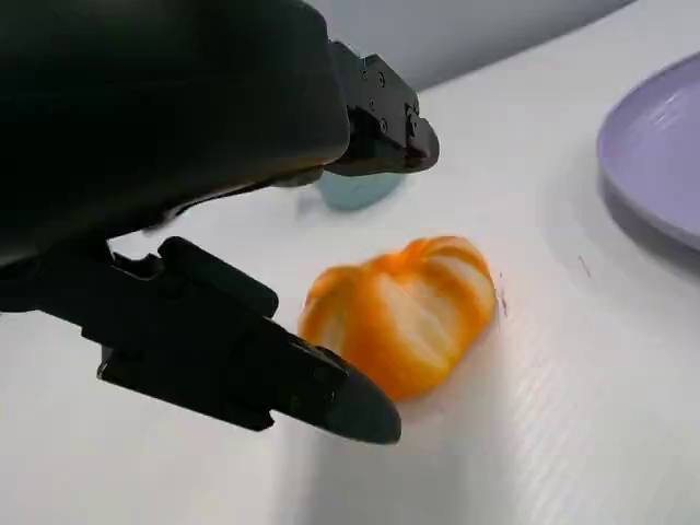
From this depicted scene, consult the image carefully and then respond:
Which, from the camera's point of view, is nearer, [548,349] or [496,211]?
[548,349]

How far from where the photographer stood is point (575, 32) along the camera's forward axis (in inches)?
15.74

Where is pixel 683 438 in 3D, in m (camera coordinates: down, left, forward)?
(0.064, -0.120, 0.156)

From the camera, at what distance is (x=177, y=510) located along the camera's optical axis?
0.740 ft

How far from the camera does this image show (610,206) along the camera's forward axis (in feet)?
0.791

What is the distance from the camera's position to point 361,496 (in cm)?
19.1

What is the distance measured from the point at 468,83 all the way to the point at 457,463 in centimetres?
35.6

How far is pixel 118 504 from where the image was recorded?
0.244 m

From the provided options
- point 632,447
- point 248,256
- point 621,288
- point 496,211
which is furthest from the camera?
point 248,256

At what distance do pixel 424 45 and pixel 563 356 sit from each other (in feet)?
1.305

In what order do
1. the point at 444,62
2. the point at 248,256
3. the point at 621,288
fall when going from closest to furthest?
the point at 621,288
the point at 248,256
the point at 444,62

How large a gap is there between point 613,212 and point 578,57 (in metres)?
0.202

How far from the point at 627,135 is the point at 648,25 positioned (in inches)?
6.41

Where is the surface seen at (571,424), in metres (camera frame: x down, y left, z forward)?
(0.066, -0.088, 0.175)

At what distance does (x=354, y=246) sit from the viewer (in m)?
0.312

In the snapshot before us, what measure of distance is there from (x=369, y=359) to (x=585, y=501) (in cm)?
9.8

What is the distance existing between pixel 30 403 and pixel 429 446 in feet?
1.129

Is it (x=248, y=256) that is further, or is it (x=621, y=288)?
(x=248, y=256)

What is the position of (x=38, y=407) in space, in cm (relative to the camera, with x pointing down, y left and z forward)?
(11.6, 25.5, 34.3)

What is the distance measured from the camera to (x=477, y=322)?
21.0 centimetres

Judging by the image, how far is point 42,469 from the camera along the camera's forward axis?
29.1cm

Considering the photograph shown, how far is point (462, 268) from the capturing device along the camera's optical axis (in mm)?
211

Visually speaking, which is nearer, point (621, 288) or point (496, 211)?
point (621, 288)
